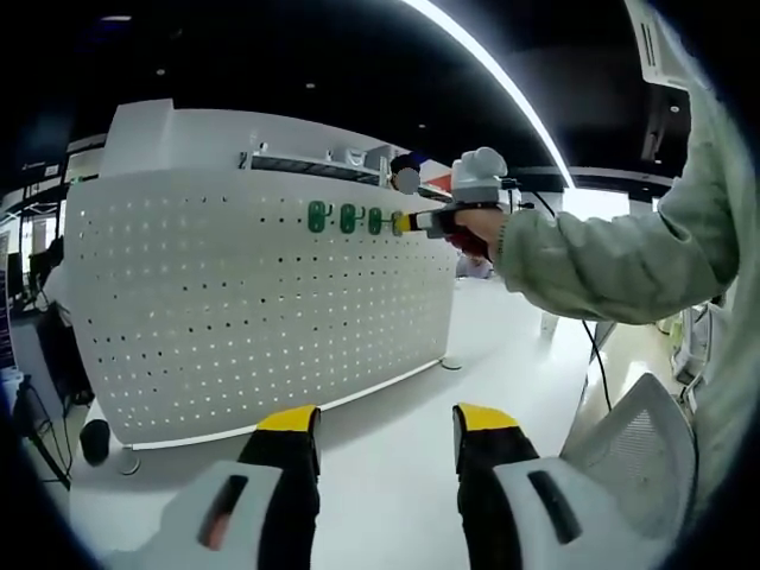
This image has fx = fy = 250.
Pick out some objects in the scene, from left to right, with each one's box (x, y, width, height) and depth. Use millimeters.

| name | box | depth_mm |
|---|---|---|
| white pegboard | [65, 170, 391, 274] | 248 |
| green pegboard hook | [308, 201, 26, 32] | 325 |
| green pegboard hook | [340, 204, 27, 30] | 359 |
| green pegboard hook | [368, 208, 16, 27] | 391 |

